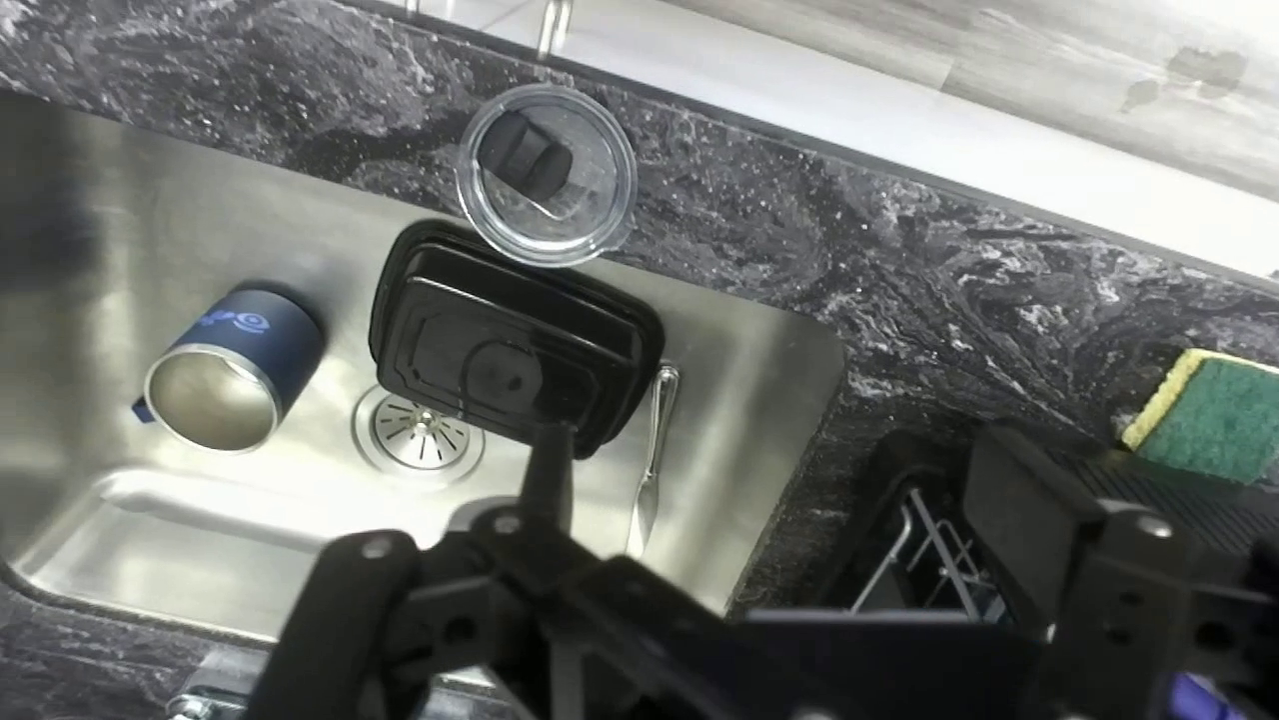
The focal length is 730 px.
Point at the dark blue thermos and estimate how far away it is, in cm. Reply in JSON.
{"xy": [246, 365], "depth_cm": 51.1}
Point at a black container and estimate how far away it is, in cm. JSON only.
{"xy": [510, 350], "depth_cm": 55.4}
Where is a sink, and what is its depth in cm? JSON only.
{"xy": [740, 380], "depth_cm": 61.2}
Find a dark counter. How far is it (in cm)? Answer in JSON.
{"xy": [719, 215], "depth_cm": 38.0}
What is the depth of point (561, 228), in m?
0.389
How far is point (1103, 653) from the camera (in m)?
0.080
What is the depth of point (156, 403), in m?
0.525
